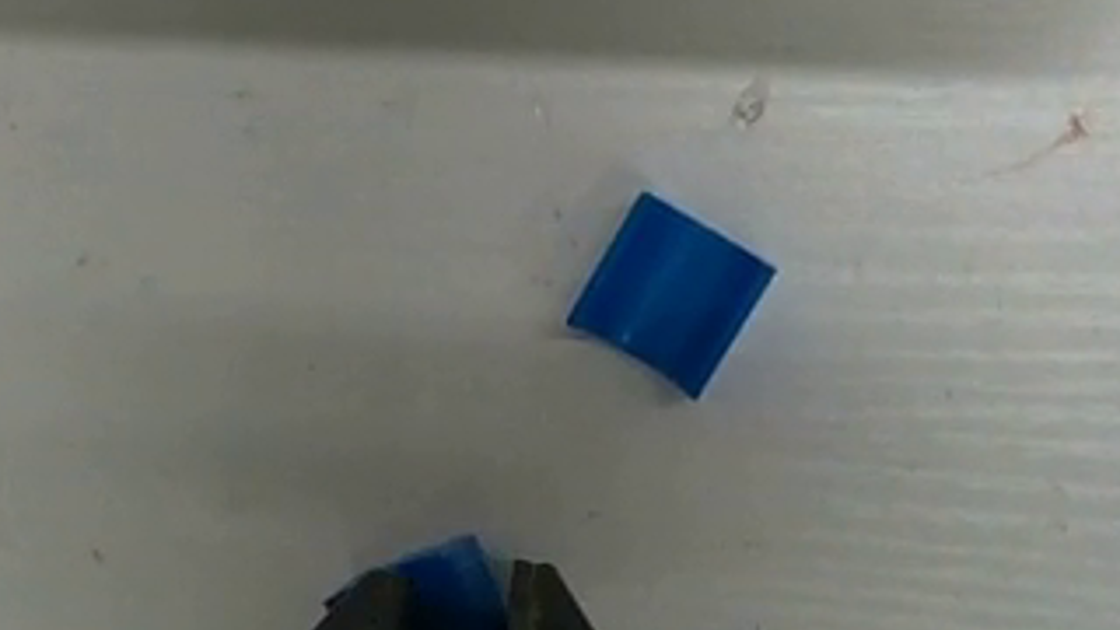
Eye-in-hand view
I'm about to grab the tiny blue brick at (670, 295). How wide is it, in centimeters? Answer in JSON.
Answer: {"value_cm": 1.6}
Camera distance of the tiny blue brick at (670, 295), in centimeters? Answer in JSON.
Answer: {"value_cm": 14.4}
